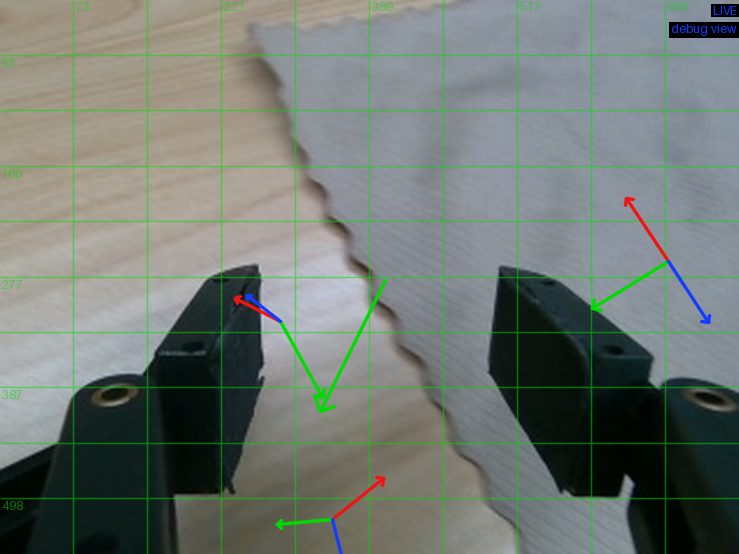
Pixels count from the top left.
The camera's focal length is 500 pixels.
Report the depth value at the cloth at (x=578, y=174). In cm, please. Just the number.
17.5

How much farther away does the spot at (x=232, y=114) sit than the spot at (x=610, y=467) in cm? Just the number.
7.8

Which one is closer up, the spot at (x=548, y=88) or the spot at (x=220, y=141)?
spot at (x=220, y=141)

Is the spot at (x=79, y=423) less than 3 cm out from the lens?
No

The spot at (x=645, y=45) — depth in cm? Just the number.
22.8

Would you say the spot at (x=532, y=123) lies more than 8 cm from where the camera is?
Yes

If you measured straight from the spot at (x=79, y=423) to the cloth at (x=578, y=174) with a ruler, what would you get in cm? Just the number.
16.6

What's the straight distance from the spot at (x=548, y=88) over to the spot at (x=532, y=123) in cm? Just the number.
2.3

